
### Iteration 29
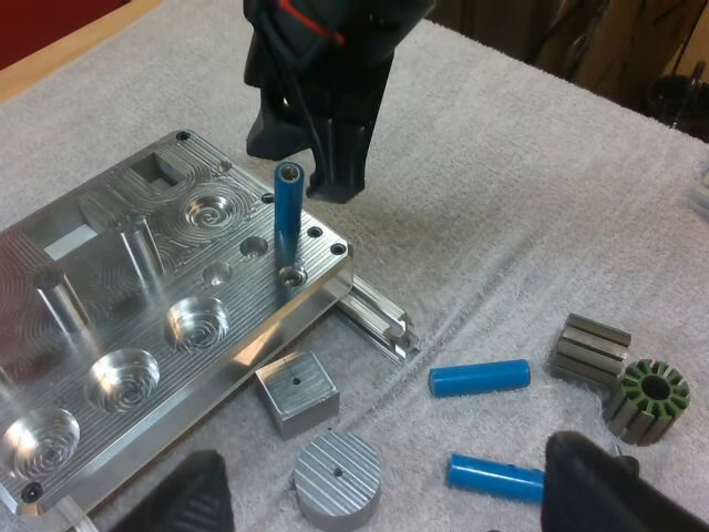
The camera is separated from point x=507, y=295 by 498 millimetres.
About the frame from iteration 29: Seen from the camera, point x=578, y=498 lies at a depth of 90 millimetres.
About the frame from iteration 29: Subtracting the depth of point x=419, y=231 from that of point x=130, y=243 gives -132 millimetres.

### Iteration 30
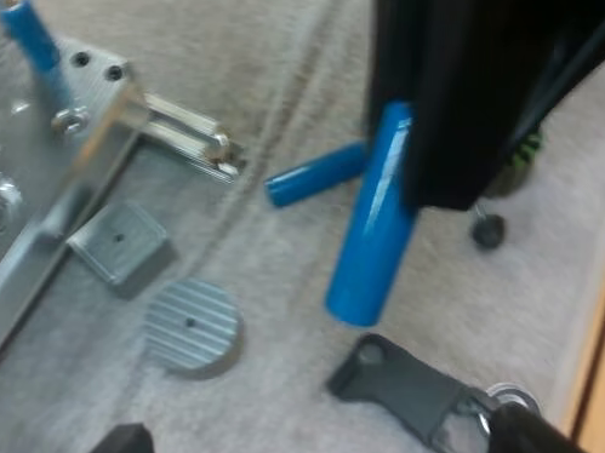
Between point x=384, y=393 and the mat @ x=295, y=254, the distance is 94 millimetres.

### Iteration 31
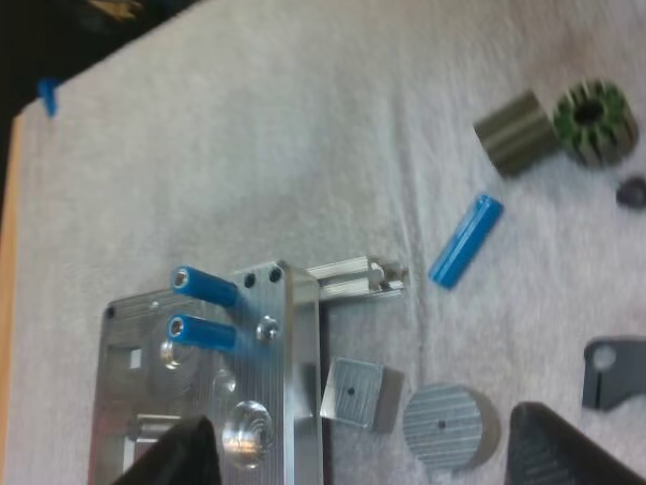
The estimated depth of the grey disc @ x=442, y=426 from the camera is 372 millimetres.
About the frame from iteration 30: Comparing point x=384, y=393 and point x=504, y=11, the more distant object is point x=384, y=393.
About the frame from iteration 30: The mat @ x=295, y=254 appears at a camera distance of 422 millimetres.
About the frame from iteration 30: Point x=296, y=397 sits 391 millimetres from the camera.
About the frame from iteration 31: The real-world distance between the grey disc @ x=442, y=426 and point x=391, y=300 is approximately 101 millimetres.
